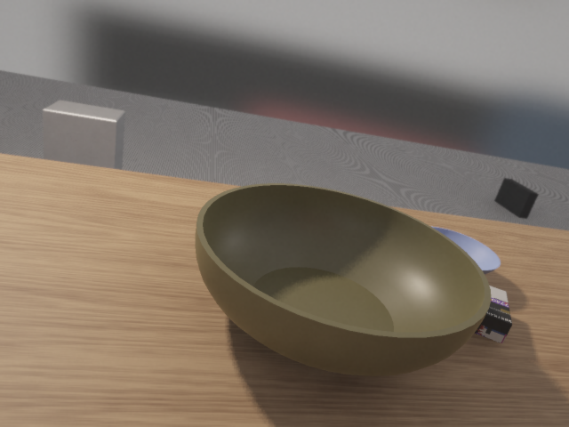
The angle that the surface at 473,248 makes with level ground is 53°.
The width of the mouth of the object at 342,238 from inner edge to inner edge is 19.4 centimetres.
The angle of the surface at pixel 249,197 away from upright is 5°.
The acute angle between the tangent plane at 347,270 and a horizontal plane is 29°.
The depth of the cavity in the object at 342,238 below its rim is 5.9 centimetres.
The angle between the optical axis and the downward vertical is 67°.
